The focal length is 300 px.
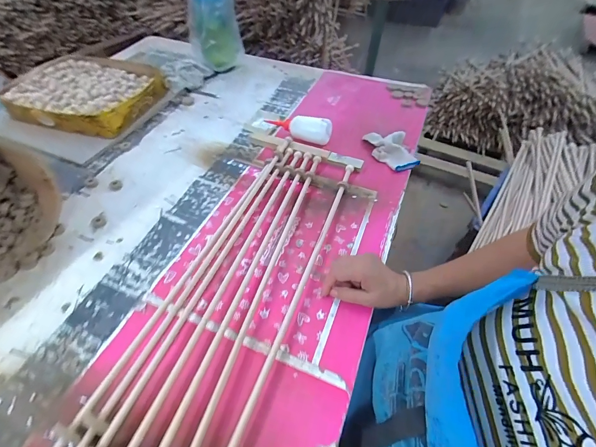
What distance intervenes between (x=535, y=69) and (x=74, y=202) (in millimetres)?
1805

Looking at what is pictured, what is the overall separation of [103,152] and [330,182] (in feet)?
1.828

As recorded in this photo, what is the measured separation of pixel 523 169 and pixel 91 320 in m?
1.266

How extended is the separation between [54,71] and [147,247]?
0.724 m

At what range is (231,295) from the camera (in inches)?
19.59

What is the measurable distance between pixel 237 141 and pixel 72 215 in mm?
394

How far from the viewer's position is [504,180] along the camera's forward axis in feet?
3.334

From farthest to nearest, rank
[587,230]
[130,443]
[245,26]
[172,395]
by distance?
1. [245,26]
2. [172,395]
3. [130,443]
4. [587,230]

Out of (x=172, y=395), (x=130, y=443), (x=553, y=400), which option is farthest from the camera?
(x=172, y=395)

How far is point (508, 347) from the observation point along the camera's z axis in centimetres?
24.0

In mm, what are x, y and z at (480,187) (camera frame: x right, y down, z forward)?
(887, -176, 1493)

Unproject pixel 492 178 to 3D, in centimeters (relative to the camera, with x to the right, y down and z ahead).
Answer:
(93.7, -22.0, 148.6)

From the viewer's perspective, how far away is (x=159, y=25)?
1507 millimetres

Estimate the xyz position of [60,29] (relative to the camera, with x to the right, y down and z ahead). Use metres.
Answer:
(-1.600, -1.308, 2.025)

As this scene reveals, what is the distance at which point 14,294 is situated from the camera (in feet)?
1.623

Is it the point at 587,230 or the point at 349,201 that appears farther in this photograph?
the point at 349,201

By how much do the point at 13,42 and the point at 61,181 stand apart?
6.268 feet

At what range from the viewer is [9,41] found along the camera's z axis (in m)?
1.793

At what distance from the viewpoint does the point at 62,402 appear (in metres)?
0.398

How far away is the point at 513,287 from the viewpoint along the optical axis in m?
0.237

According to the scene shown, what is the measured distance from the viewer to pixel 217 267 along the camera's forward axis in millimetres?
538

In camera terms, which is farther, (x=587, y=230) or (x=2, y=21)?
(x=2, y=21)

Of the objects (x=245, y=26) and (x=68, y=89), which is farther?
(x=245, y=26)
